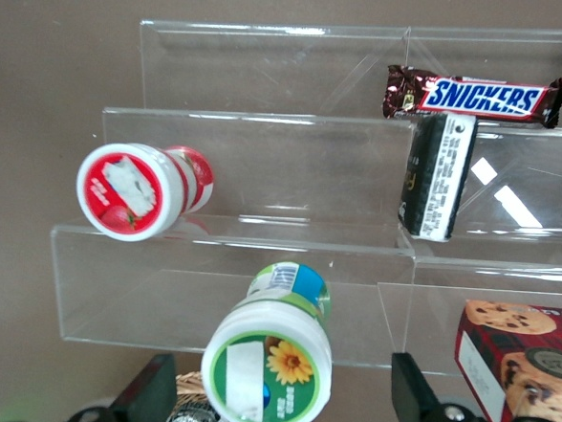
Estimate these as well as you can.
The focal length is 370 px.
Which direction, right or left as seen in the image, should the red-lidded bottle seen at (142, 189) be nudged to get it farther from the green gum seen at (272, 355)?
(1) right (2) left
2
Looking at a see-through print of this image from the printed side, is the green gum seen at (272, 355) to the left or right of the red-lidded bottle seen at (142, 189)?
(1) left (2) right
2
